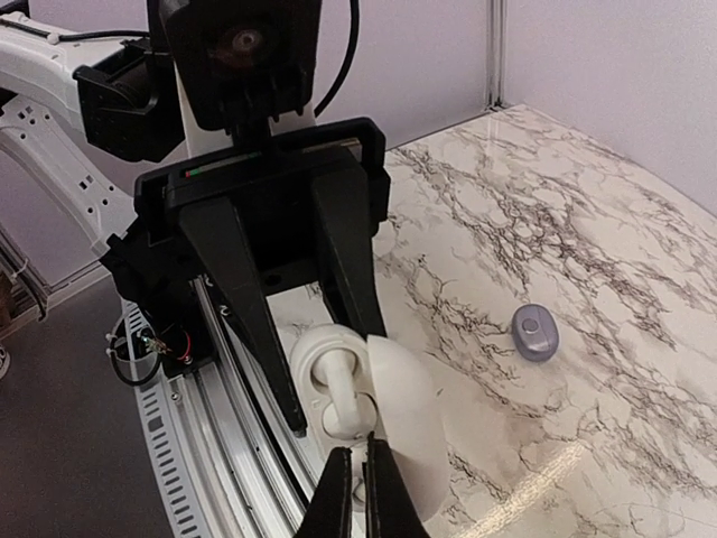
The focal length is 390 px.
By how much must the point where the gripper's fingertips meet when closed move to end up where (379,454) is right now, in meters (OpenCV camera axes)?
(0.006, -0.008, -0.010)

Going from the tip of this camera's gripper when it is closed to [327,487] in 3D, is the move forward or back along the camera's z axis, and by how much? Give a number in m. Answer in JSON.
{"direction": "back", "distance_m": 0.023}

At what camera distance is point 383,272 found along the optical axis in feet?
1.548

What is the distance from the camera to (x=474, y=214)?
1.715 ft

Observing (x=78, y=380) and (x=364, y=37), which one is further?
(x=364, y=37)

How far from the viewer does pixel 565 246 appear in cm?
45.8

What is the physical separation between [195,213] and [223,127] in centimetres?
3.1

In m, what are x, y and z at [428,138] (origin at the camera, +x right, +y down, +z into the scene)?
(0.147, -0.238, 0.685)

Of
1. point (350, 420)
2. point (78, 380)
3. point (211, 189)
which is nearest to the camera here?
point (350, 420)

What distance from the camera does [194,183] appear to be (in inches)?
4.94

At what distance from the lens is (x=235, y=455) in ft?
1.097

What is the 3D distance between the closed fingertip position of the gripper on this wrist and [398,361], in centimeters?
3.0

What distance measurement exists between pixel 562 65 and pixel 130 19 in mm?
758

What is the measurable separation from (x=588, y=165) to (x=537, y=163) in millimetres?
102

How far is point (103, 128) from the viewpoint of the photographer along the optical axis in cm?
19.6

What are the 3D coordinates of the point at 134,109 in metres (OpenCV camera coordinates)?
(-0.122, -0.089, 0.184)

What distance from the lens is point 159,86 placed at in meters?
0.184

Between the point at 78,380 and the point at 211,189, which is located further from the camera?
the point at 78,380

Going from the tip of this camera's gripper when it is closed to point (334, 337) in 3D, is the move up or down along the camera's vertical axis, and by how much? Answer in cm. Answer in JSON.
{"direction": "up", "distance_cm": 3.3}

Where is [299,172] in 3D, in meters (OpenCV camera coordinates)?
(-0.017, -0.032, 0.129)

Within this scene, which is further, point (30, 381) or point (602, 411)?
point (30, 381)

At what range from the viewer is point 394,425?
0.093 meters

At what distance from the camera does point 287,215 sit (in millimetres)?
144

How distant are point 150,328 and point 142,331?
0.040 ft

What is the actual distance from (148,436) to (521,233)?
0.521 meters

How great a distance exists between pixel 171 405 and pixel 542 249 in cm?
48.7

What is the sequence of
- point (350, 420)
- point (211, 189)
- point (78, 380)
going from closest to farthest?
1. point (350, 420)
2. point (211, 189)
3. point (78, 380)
